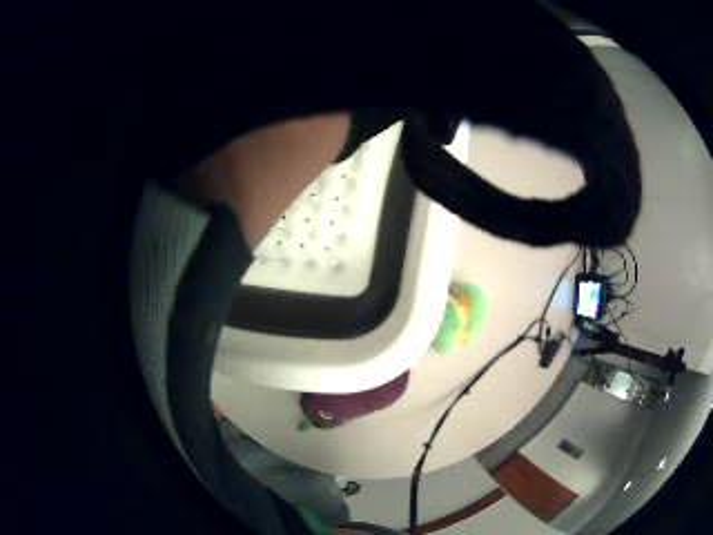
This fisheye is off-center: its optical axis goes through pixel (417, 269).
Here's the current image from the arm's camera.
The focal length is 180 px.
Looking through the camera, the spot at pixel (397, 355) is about 10 cm away.
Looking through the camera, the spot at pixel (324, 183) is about 15 cm away.
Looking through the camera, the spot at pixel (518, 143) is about 26 cm away.
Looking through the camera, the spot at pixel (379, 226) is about 18 cm away.
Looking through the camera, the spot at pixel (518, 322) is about 30 cm away.
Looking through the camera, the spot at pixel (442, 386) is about 25 cm away.
